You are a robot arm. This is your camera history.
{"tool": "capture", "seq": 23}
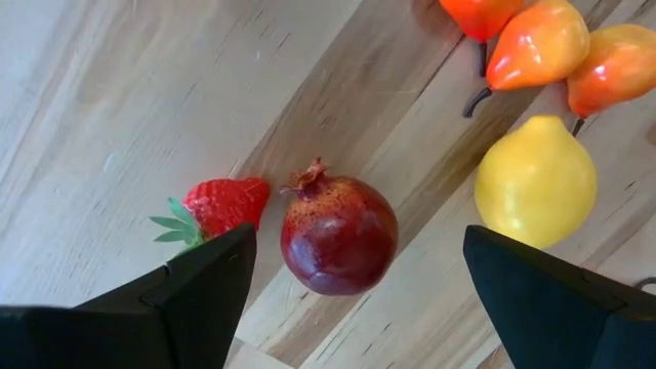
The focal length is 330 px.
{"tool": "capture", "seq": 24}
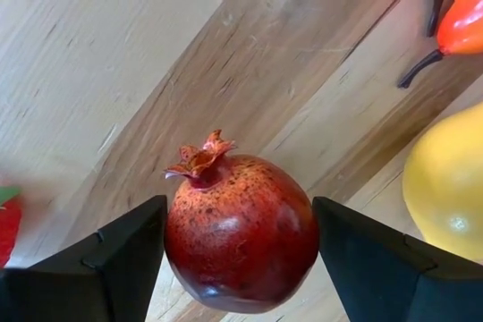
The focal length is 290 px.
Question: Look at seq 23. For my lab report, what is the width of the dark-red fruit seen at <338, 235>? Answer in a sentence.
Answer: The breadth of the dark-red fruit seen at <338, 235> is about 4.5 centimetres.

